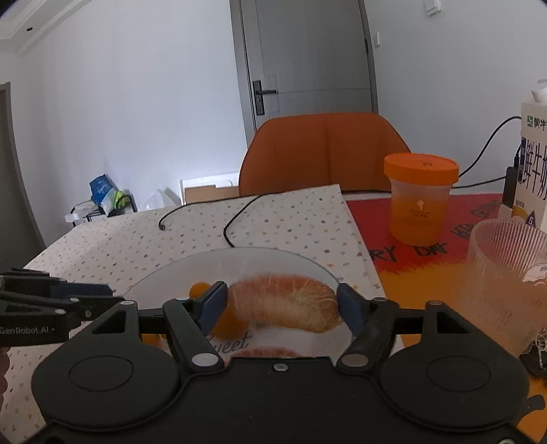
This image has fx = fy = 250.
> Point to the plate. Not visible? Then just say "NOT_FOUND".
[259, 263]
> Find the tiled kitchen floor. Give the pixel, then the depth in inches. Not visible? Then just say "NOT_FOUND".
NOT_FOUND
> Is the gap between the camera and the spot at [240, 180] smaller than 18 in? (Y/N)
N
